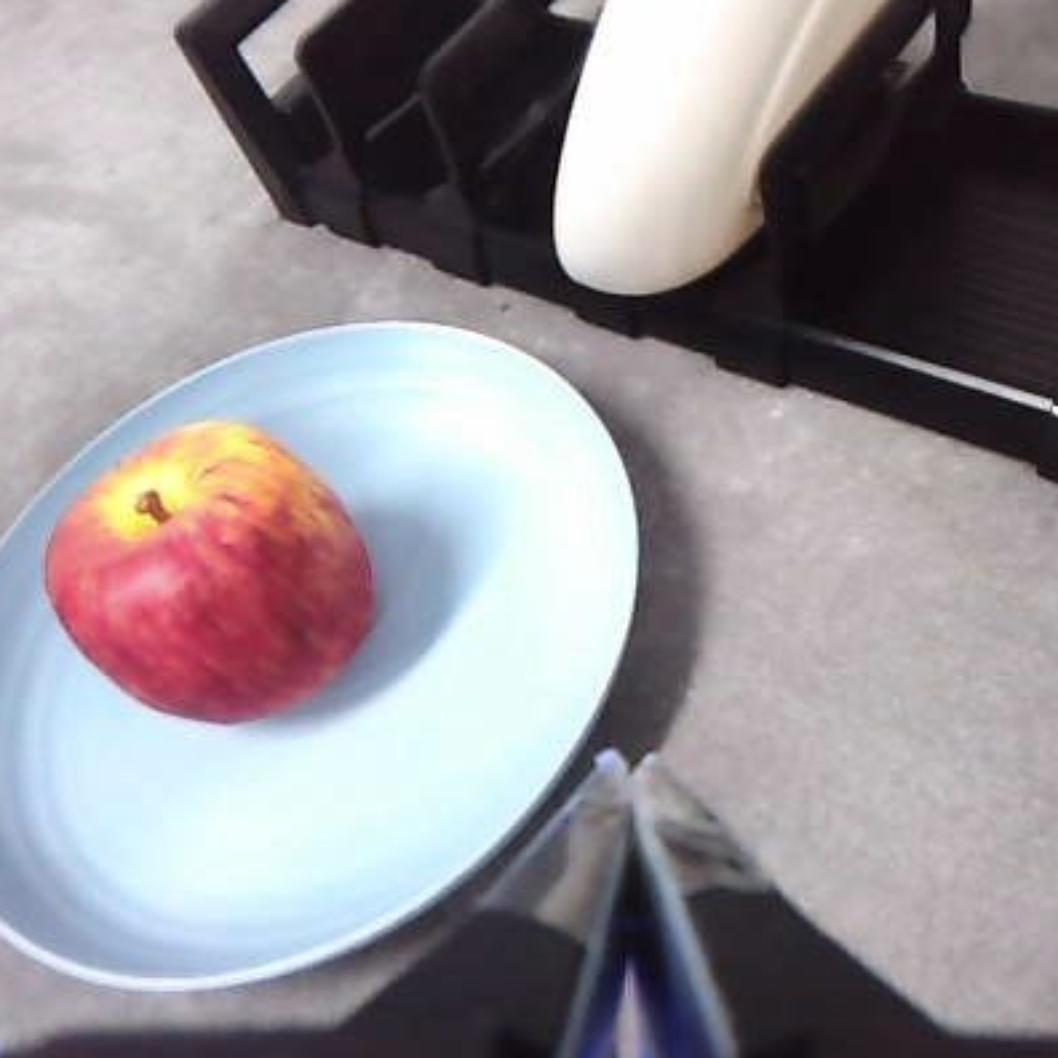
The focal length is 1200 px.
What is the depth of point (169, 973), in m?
0.27
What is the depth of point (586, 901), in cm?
9.8
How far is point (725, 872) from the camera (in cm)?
10.4
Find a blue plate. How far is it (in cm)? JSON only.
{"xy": [145, 848], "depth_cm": 30.8}
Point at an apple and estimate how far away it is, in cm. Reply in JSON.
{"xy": [212, 575], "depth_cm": 27.6}
